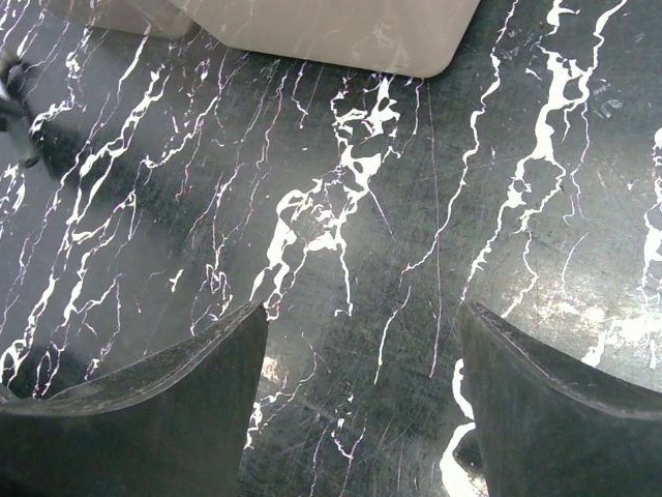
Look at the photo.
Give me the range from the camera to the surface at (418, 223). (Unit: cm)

24.3 cm

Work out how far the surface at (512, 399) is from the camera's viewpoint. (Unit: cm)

9.2 cm

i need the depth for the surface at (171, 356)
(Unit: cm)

9.9 cm

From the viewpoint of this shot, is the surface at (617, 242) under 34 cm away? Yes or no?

yes

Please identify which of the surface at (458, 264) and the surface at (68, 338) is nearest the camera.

the surface at (458, 264)

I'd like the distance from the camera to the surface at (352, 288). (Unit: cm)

25.1 cm

